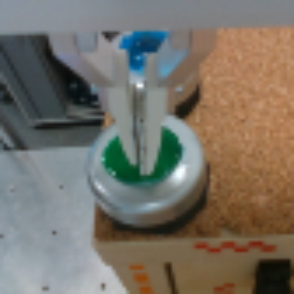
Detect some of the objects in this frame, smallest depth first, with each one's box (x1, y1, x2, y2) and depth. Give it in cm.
1. silver metal bowl: [88, 116, 206, 228], 19.6 cm
2. black plastic part: [256, 259, 290, 294], 24.3 cm
3. black plastic part: [175, 88, 200, 119], 26.1 cm

